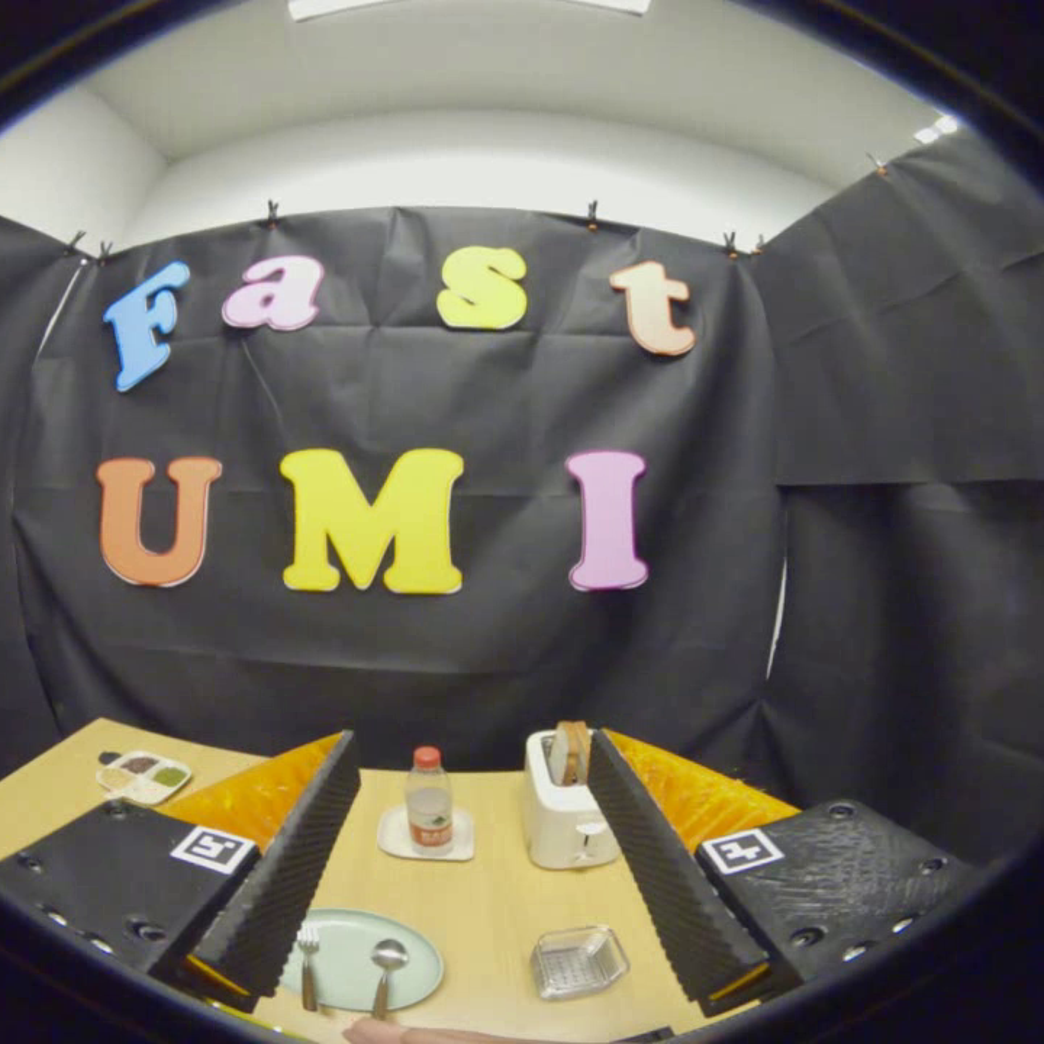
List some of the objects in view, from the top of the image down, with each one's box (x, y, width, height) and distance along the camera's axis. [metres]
yellow letter: [436, 246, 92, 83]; 0.927 m
purple letter: [222, 255, 101, 76]; 0.881 m
orange letter: [609, 261, 87, 94]; 0.945 m
yellow letter: [280, 448, 183, 146]; 0.891 m
purple letter: [566, 451, 82, 139]; 0.913 m
orange letter: [97, 457, 125, 130]; 0.827 m
bread slice: [557, 721, 35, 65]; 0.551 m
white toaster: [521, 731, 98, 139]; 0.440 m
plastic bottle: [406, 745, 46, 106]; 0.480 m
white tray: [377, 805, 97, 56]; 0.538 m

